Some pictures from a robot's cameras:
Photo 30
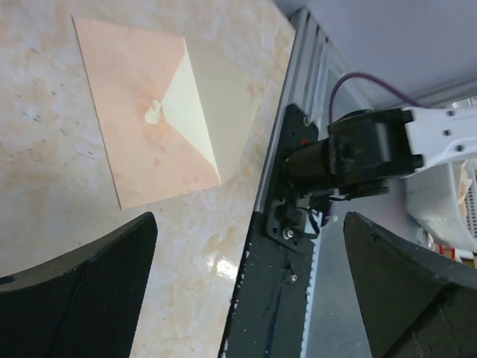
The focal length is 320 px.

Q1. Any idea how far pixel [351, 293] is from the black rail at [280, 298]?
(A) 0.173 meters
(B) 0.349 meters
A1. A

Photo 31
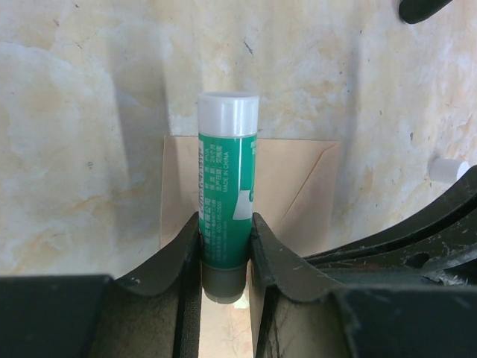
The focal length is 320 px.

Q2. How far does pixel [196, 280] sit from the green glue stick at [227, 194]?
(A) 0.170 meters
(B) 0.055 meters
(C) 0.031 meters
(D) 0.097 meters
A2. C

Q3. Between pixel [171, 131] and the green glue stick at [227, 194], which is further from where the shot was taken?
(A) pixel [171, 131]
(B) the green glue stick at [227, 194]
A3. A

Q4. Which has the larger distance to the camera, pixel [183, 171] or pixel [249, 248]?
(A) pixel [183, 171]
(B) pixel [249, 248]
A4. A

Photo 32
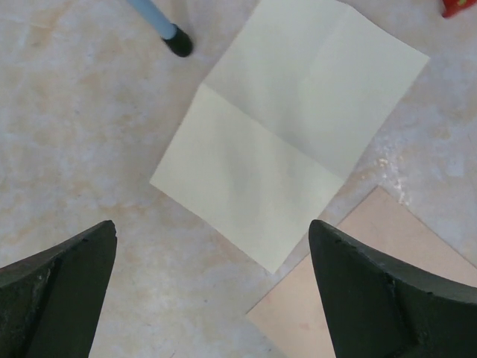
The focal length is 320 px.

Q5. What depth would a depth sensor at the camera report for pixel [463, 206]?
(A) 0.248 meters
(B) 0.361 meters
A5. A

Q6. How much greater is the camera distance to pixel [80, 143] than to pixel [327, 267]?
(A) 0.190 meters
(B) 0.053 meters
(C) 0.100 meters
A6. A

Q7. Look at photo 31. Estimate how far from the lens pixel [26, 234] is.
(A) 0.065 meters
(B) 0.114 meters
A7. B

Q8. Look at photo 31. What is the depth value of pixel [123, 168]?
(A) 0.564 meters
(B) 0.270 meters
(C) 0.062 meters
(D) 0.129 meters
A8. D

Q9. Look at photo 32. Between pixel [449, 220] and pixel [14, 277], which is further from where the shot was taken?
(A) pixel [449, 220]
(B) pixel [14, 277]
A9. A

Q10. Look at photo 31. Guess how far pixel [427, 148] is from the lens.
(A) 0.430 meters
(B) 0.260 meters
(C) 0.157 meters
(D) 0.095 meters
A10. B

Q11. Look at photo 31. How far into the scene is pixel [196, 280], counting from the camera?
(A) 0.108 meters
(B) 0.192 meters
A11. A

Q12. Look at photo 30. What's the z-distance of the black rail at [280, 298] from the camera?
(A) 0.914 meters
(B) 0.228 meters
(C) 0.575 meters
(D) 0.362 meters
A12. D

